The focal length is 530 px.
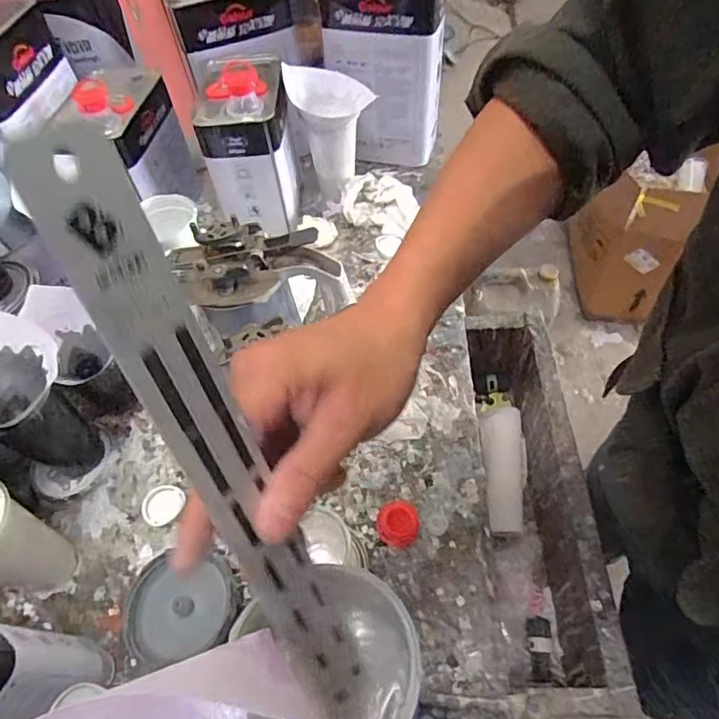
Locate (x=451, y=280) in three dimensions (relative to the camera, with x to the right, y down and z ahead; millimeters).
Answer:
(49, -42, 277)

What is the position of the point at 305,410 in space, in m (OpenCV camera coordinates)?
(-0.023, 0.022, 0.226)

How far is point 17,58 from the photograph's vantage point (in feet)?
2.117

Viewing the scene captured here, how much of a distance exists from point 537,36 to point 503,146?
0.221ft

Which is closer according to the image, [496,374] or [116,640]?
[116,640]

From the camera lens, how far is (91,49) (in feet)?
2.459

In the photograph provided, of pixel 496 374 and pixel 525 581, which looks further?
pixel 496 374

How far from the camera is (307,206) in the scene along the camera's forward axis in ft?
2.785

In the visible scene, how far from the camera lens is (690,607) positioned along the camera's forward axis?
1.071 feet

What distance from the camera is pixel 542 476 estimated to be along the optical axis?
2.298 feet

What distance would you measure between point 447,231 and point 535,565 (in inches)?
22.29

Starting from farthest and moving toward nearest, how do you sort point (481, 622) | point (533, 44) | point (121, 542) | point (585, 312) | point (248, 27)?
1. point (585, 312)
2. point (248, 27)
3. point (121, 542)
4. point (481, 622)
5. point (533, 44)

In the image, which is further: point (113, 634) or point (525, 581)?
point (525, 581)

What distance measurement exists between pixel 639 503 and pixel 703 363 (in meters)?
0.201

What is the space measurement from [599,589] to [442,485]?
196mm

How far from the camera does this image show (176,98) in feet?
4.171

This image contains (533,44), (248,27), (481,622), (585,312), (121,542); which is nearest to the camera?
(533,44)

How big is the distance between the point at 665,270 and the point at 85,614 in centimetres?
175.7

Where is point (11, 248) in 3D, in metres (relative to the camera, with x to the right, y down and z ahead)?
(-0.418, -0.134, 0.636)

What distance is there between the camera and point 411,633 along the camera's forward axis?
0.874 ft

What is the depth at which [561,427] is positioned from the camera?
0.657 metres

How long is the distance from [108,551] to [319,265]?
370 millimetres

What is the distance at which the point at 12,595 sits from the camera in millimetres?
521
